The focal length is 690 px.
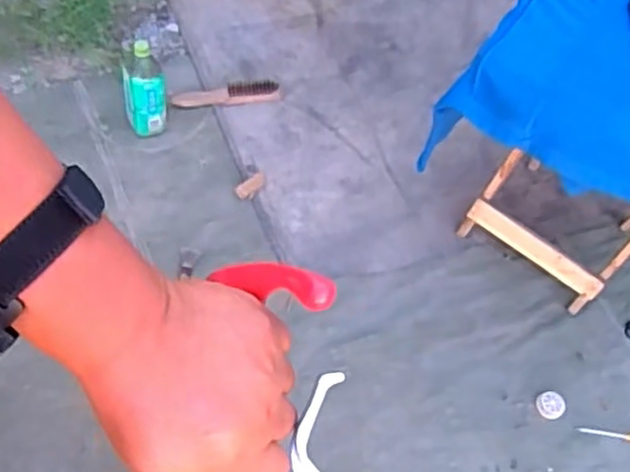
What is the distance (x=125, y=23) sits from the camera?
1.757 metres

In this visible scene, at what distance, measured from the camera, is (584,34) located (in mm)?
1141

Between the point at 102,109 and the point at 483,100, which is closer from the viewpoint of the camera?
the point at 483,100

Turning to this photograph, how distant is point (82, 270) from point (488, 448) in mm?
1120

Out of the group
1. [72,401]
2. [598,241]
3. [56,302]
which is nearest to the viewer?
[56,302]

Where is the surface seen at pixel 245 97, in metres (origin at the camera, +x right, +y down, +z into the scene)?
(-0.167, -0.322, 1.661)

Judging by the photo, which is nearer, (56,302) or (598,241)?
(56,302)

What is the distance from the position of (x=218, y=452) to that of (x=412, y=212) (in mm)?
1256

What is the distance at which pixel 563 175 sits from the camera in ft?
3.456

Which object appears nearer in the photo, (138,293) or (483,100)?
(138,293)

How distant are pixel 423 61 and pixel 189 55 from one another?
0.587 meters

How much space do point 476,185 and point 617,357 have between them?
18.32 inches

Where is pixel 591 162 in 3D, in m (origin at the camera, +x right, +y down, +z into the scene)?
(0.396, -0.102, 1.037)

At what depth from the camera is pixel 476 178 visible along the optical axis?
1.582m

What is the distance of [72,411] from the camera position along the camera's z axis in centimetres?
120.6

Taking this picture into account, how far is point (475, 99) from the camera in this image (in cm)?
107.7

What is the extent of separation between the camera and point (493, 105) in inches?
42.16

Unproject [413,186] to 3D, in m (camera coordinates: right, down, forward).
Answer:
(0.219, -0.106, 1.586)

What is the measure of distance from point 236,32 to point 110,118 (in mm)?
401

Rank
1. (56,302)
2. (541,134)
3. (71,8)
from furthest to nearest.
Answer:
(71,8), (541,134), (56,302)

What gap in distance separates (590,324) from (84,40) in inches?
52.14

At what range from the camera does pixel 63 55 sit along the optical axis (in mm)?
1703

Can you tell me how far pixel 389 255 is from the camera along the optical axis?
148.4 cm
